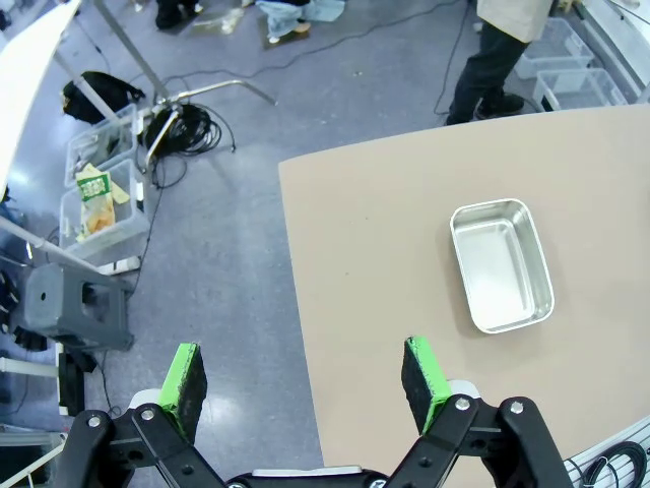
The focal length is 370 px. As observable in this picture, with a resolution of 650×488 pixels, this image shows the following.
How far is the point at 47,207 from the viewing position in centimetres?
192.7

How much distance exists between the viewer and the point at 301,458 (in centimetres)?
124.6

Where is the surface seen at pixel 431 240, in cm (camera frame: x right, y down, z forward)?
(16.4, -1.2, 55.3)

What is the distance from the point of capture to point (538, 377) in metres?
0.460

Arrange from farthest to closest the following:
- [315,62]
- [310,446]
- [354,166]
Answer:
[315,62] → [310,446] → [354,166]

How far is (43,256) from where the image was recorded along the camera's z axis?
1800 mm

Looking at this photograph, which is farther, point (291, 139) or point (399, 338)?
point (291, 139)

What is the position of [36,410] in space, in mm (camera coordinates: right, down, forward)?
(-1626, 911, 1479)

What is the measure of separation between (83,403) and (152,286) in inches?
28.86

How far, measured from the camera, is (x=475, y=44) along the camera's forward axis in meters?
1.753

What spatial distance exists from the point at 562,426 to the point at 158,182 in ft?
6.204

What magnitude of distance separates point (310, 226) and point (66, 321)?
1150 mm

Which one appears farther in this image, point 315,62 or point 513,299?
point 315,62

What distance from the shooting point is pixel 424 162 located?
0.596 m

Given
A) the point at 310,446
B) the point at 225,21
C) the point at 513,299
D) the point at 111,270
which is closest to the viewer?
the point at 513,299

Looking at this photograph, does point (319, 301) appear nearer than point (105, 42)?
Yes

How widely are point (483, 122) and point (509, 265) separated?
0.886ft

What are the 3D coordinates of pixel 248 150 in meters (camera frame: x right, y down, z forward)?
(-0.367, -0.470, 1.716)

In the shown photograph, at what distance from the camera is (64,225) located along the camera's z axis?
163.7cm

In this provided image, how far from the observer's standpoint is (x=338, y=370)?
1.681 ft

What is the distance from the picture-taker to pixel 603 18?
1.578 m

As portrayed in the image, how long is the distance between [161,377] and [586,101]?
2.529 m

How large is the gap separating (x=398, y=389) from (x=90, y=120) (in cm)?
227.0
